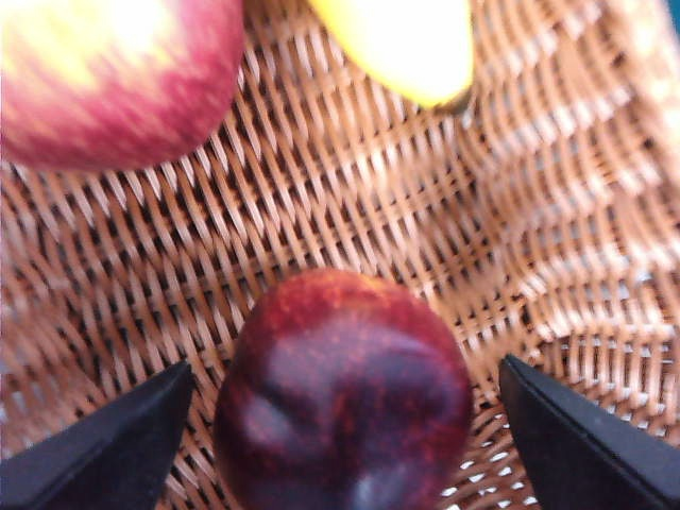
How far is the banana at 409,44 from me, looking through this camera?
4.8 inches
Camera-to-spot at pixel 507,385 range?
4.6 inches
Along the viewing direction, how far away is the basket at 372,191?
6.1 inches
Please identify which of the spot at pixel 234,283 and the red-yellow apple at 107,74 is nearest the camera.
the red-yellow apple at 107,74
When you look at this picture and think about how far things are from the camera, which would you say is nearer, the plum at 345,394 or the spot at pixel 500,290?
the plum at 345,394
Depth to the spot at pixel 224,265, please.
5.9 inches
